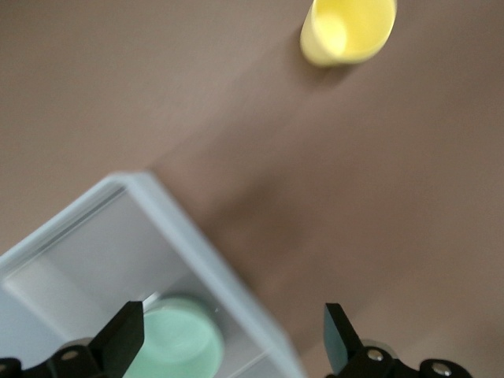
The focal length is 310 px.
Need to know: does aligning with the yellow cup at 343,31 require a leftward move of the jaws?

No.

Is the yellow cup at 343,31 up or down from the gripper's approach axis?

Up.

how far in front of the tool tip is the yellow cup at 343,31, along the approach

0.188 m.

